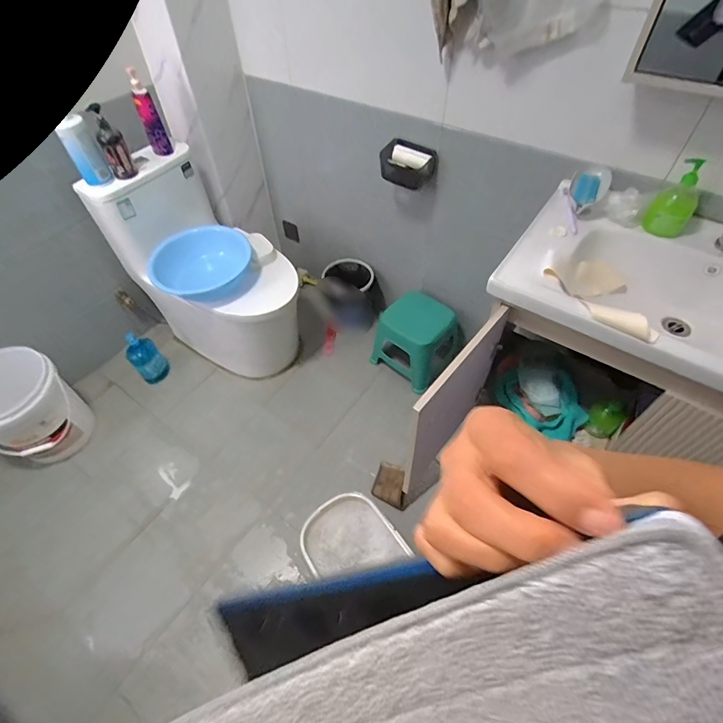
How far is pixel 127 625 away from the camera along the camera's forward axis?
1115 millimetres

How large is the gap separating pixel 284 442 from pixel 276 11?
4.255 feet

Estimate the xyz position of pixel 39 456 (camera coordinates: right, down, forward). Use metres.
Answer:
(-1.043, 0.308, 1.328)

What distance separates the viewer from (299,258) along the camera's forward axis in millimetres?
1841

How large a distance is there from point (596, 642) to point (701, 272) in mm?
1028

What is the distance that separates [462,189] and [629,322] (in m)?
0.628

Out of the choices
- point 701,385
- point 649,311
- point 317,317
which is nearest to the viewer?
point 701,385

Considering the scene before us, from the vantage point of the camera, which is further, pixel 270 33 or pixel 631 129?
pixel 270 33

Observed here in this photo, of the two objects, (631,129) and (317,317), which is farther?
(317,317)

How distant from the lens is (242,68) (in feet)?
4.328

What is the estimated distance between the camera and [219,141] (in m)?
1.414

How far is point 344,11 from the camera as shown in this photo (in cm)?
105.2

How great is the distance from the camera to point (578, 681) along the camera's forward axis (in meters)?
0.148

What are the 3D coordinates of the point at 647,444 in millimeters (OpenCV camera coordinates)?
(611, 176, 875)

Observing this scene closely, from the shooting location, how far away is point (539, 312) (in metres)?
0.842

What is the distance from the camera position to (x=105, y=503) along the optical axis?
1.301m

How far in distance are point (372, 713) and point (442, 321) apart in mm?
1294

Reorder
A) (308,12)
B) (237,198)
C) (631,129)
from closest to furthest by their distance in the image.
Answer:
(631,129)
(308,12)
(237,198)

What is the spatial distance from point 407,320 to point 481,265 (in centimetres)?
29.6

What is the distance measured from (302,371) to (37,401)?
0.846 metres

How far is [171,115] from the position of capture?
133.8cm

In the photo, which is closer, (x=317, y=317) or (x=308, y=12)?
(x=308, y=12)

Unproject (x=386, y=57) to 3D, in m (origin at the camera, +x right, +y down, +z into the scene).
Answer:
(0.065, -0.801, 1.081)
